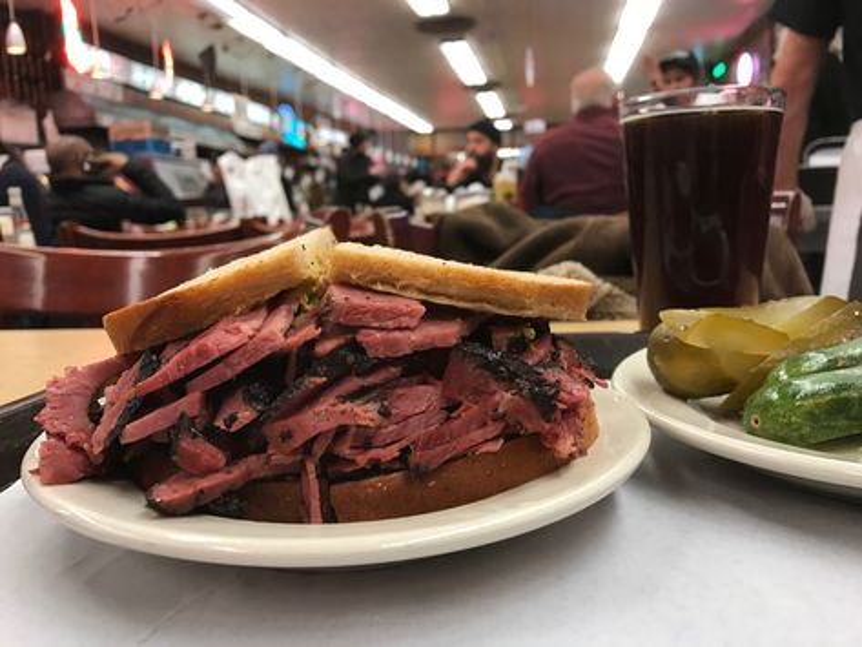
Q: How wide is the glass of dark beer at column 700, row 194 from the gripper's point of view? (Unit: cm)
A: 7.1
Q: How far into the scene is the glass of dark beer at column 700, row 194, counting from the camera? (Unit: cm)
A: 61.4
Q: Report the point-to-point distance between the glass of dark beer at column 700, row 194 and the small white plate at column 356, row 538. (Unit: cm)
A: 34.6
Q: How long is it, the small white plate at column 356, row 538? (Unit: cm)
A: 16.0
